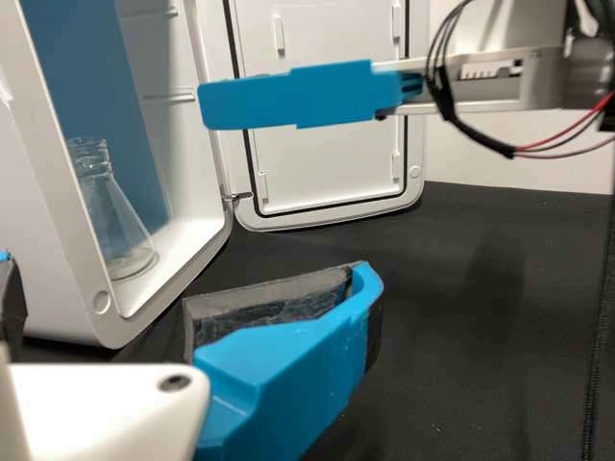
I want the depth gap: how far behind the flask at pixel (x=110, y=216) is point (x=362, y=207)?
(A) 8 cm
(B) 55 cm
(C) 16 cm
(D) 29 cm
C
camera to the door at pixel (x=327, y=144) distance pls
(A) 55 cm
(B) 82 cm
(C) 121 cm
(D) 178 cm
A
I want to know how far point (x=533, y=279) is from the camera.
(A) 9 cm
(B) 20 cm
(C) 4 cm
(D) 43 cm
D
